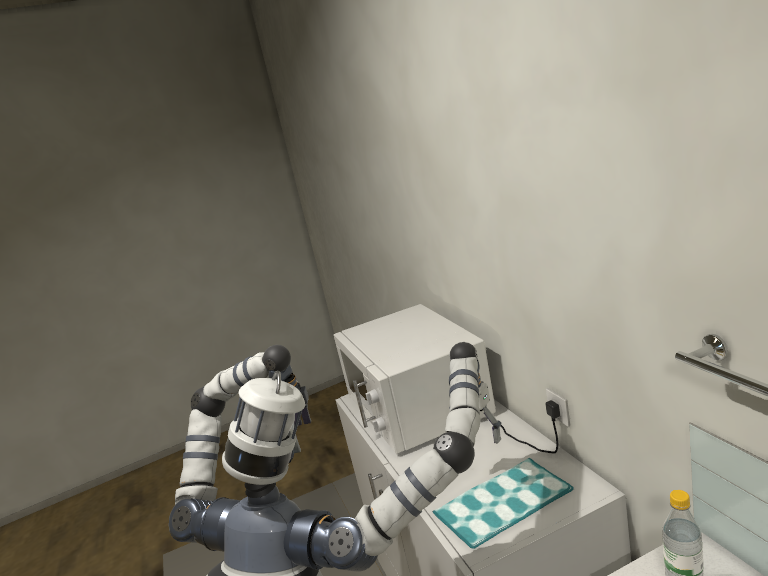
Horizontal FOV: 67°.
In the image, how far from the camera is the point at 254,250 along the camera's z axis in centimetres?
376.7

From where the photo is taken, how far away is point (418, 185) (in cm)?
199.1

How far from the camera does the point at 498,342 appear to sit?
5.877 feet

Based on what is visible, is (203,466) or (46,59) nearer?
(203,466)

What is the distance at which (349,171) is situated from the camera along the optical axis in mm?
2662

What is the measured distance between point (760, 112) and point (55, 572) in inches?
135.97

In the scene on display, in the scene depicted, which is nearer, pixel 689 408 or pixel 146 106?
pixel 689 408

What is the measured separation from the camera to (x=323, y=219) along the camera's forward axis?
3407 millimetres

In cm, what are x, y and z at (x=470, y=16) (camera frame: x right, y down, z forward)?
(21.1, -66.1, 140.1)

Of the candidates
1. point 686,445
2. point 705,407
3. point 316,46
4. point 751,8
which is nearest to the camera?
point 751,8

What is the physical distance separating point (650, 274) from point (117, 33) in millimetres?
3193

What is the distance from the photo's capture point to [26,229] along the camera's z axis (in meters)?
3.166

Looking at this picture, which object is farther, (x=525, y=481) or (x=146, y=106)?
(x=146, y=106)

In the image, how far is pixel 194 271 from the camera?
3618 mm

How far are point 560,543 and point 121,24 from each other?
333.2 cm

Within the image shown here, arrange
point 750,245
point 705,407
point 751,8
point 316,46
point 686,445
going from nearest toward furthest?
point 751,8 < point 750,245 < point 705,407 < point 686,445 < point 316,46

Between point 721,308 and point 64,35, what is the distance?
339.7cm

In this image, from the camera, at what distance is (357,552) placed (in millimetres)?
1173

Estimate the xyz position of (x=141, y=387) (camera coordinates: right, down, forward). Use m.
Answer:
(-1.519, 0.623, 3.604)

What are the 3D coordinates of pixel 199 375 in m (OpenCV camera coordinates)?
(-1.205, 0.571, 3.757)

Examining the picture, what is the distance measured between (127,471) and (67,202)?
67.16 inches

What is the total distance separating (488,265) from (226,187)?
2.377 meters

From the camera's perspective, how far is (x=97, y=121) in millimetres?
3223
